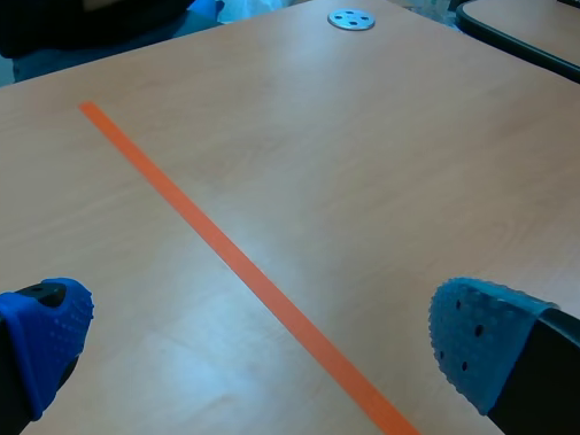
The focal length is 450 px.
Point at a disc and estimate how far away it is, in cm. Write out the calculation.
Position in the image: (350, 16)
Opposite edges: (327, 19), (374, 19)
Span in the image = 374 - 327 = 47 px
True span ~ 8.0 cm
Depth = focal length * true span / span in the image = 450 * 8.0 / 47 = 76.6 cm
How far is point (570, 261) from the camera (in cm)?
41.5
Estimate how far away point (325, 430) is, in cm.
30.8
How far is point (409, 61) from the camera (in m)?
0.66
